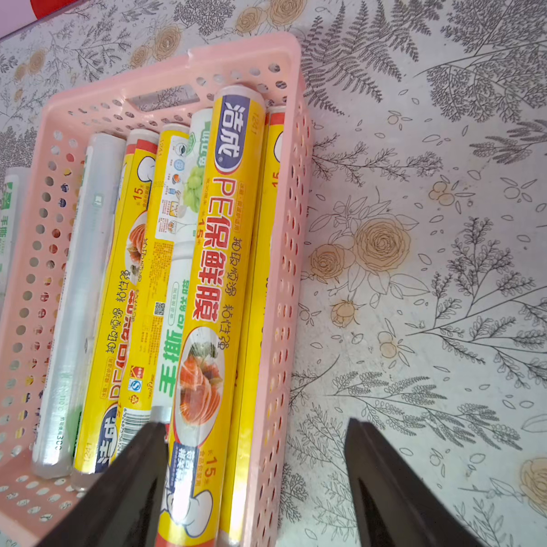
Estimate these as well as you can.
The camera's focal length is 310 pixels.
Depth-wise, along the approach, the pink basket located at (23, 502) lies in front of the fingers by 8 cm.
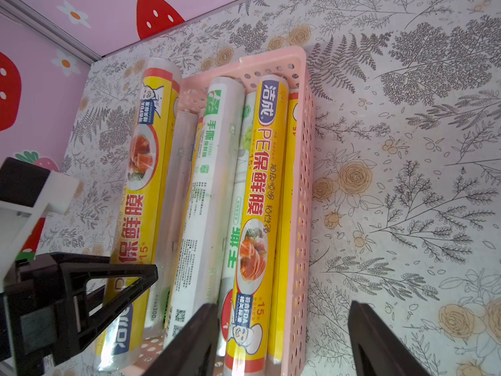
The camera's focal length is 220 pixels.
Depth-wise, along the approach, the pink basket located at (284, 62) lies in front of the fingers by 23 cm.
